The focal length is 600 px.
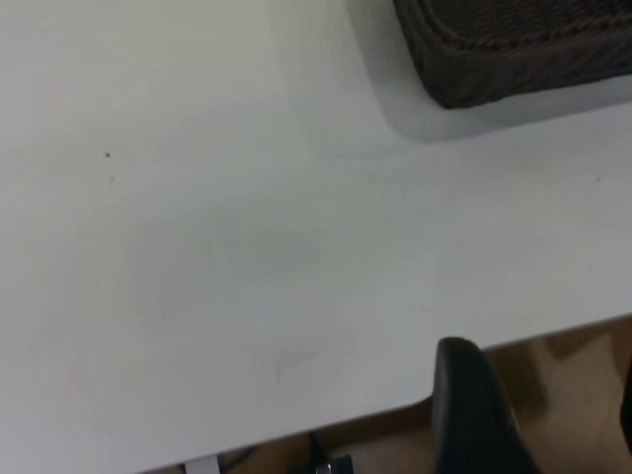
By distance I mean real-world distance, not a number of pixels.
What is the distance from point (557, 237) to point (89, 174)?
1.154 feet

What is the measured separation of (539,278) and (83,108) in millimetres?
370

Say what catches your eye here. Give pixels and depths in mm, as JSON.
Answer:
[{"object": "basket", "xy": [513, 50], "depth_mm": 386}]

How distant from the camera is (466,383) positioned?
0.11 metres

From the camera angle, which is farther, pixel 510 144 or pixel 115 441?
pixel 510 144

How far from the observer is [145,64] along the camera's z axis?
49.4 cm

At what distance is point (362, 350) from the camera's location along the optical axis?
1.364ft

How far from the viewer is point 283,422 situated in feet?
1.31

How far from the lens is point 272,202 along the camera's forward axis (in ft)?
1.49

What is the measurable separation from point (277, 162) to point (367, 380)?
17.8 cm

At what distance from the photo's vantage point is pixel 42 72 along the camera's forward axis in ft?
1.60

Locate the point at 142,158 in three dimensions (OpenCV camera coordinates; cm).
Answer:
(-13.8, -6.6, 46.4)

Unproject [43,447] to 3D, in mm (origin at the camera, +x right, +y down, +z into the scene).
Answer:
(-178, 130, 390)

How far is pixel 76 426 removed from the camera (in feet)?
1.30

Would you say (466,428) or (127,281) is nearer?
(466,428)

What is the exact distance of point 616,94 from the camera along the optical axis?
492mm

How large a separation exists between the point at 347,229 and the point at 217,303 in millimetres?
108

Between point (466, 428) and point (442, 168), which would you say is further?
point (442, 168)
